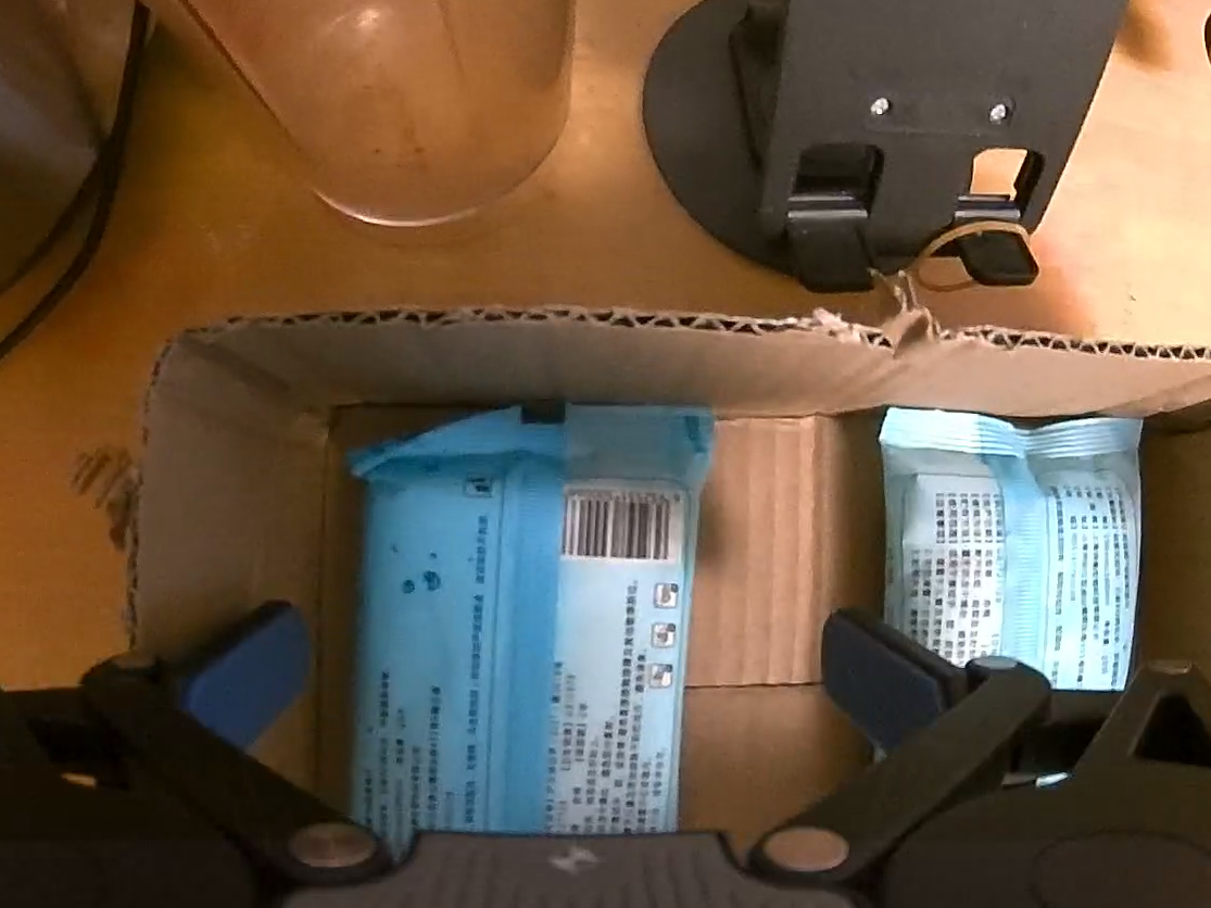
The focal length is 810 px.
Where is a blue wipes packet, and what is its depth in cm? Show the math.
Pixel: (529, 609)
Opposite edges: (357, 622), (690, 621)
Span in the image = √((690 − 357)² + (622 − 621)²) = 333 px
Physical span ≈ 6.7 cm
Depth = focal length × physical span ÷ span in the image = 810 × 6.7 ÷ 333 = 16.3 cm
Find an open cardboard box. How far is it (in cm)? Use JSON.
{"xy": [746, 338], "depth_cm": 11.7}
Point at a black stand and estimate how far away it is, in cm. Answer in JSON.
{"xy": [931, 12], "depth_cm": 10.5}
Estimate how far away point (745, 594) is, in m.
0.17
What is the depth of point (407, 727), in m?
0.15
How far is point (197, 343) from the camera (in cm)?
11.2
